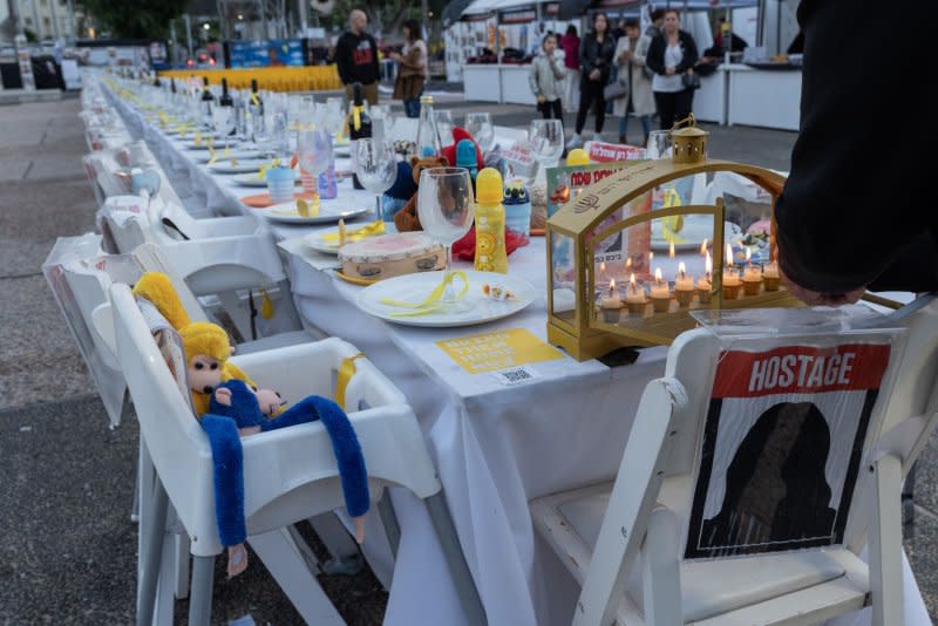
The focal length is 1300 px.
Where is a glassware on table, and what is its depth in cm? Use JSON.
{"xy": [446, 216], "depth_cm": 201.1}
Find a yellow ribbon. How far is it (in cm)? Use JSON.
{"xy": [430, 298], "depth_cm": 199.6}
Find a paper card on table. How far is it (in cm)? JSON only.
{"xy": [497, 349], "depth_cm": 184.2}
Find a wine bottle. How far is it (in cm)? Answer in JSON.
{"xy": [358, 129], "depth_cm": 344.1}
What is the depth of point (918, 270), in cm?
160.0
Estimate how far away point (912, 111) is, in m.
1.434
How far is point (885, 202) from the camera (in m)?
1.477
